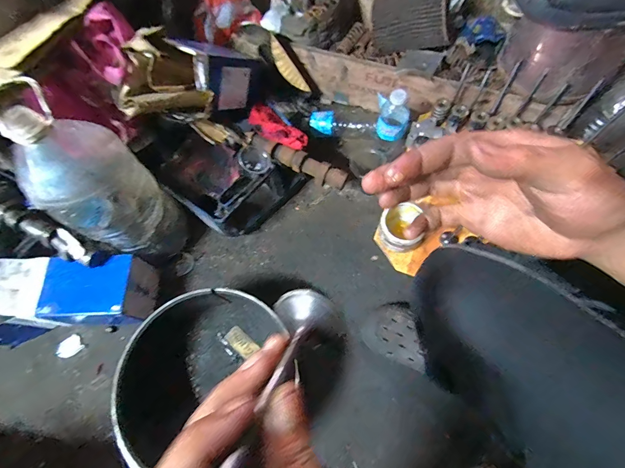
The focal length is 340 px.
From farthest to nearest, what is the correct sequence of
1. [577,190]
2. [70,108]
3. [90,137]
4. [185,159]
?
[185,159] → [70,108] → [90,137] → [577,190]

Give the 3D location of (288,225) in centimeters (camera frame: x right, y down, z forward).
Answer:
(-5.9, -2.1, 81.5)

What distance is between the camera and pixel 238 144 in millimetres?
765

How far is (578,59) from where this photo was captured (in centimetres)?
58.1

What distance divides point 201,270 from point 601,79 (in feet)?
2.925

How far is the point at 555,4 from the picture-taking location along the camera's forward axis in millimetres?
519

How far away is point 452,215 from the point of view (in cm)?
26.0

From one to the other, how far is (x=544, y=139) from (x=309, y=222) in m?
0.633

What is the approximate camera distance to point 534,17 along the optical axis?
1.866 feet

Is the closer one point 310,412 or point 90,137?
point 90,137

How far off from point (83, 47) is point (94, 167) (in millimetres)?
232

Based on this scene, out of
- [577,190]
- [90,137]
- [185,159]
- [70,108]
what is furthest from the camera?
[185,159]

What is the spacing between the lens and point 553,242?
22.5cm

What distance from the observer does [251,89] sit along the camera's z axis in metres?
0.780

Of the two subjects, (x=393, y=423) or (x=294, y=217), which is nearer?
(x=393, y=423)

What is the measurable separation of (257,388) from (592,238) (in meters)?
0.220

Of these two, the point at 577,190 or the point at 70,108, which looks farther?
the point at 70,108

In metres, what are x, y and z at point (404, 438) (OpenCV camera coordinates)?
(0.185, 0.410, 0.671)

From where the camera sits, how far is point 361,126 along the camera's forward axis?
86.7cm

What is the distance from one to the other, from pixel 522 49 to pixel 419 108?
0.247 m

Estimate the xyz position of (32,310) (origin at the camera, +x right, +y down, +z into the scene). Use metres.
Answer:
(-0.567, 0.155, 0.683)

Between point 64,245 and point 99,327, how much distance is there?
0.695 feet

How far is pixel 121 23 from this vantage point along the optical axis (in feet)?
1.959
